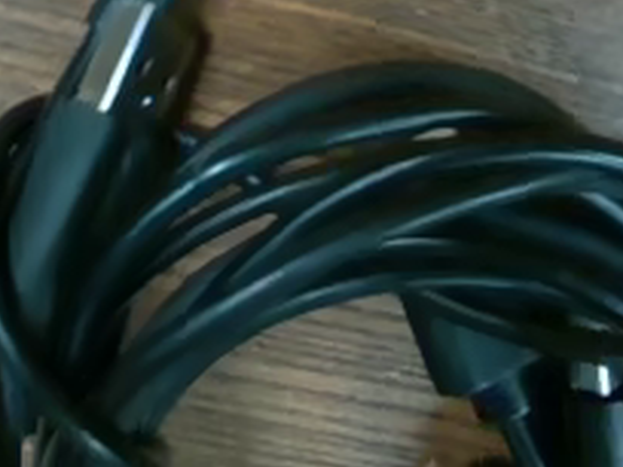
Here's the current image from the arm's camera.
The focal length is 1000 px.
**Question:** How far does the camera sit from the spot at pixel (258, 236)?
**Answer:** About 11.1 centimetres.

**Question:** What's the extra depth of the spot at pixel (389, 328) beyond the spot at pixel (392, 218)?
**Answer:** Roughly 2.7 centimetres farther from the camera.

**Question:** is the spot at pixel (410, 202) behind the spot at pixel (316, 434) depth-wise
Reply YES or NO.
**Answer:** NO.

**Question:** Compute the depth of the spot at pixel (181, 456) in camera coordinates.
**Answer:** Looks like 13.5 centimetres.

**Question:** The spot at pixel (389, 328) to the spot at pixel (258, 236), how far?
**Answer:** About 3.1 centimetres apart.

